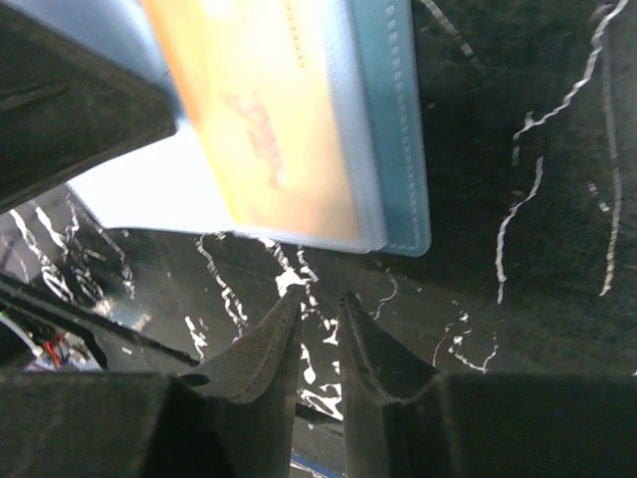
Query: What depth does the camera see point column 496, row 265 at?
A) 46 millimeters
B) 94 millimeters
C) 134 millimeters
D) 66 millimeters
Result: C
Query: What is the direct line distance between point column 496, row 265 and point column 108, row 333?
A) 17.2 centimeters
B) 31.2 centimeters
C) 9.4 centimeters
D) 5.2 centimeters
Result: B
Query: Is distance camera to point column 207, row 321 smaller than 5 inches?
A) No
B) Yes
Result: A
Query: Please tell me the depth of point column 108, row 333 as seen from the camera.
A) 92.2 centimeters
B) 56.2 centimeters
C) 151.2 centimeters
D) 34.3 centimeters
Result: D
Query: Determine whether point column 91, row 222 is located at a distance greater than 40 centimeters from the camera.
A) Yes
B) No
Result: B
